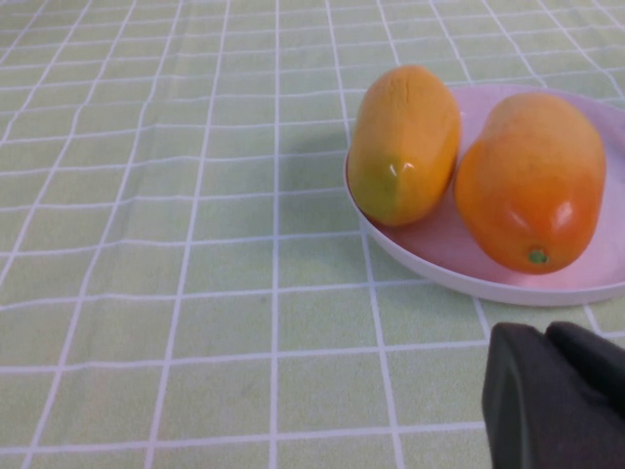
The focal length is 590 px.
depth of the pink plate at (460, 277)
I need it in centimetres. 27.1
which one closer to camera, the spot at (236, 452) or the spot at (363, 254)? spot at (236, 452)
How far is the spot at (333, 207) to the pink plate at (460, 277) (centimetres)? 9.8
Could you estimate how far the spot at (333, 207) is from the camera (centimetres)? 34.3
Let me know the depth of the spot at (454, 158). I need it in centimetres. 30.2
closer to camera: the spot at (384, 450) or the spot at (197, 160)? spot at (384, 450)
